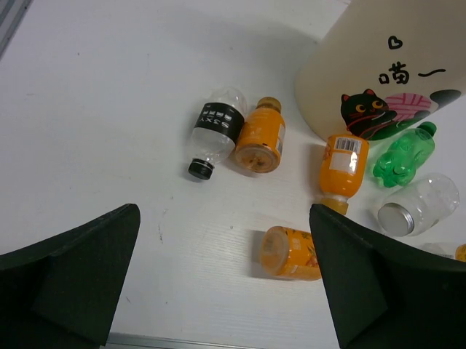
Q1. Across the image, toward the barcoded orange bottle at column 259, row 145, which way does the green bottle at column 397, row 165 need to go? Left or right?
A1. left

Q2. Is the barcoded orange bottle at column 259, row 145 too wide to fit in a gripper that opens to 14 cm? Write 1 for yes and 0 for no.
A2. 0

Q3. Would the green bottle at column 397, row 165 be narrow enough to fit between fingers spread 13 cm apart? Write 1 for yes and 0 for no.
A3. 1

